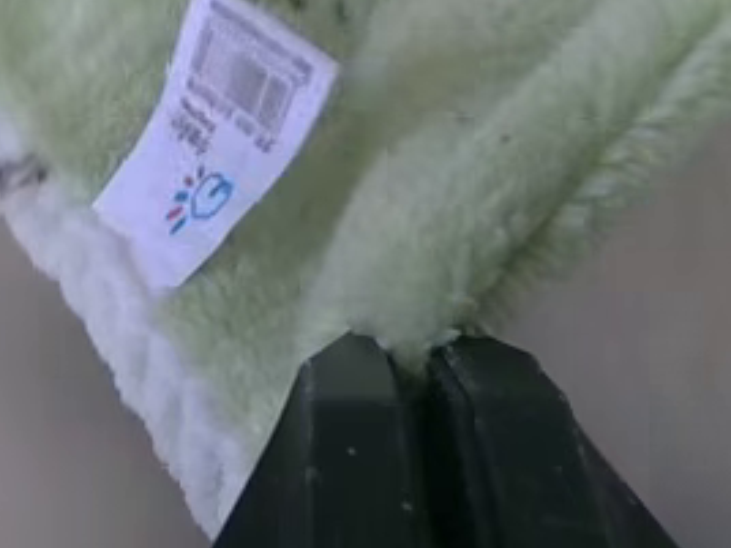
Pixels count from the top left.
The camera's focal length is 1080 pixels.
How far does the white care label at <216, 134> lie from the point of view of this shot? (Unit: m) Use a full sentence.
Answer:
The camera is separated from the white care label at <216, 134> by 0.122m.
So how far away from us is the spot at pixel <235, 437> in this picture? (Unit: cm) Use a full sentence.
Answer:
In camera coordinates, the spot at pixel <235, 437> has a depth of 11.7cm.
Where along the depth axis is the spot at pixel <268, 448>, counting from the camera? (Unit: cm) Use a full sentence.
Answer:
Measured from the camera, the spot at pixel <268, 448> is 7.5cm away.
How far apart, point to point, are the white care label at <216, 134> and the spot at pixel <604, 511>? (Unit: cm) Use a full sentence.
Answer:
The distance of the white care label at <216, 134> from the spot at pixel <604, 511> is about 6.9cm.
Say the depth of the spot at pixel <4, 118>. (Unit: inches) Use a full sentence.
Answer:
The spot at pixel <4, 118> is at a depth of 5.5in.
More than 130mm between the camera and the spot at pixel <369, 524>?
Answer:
no
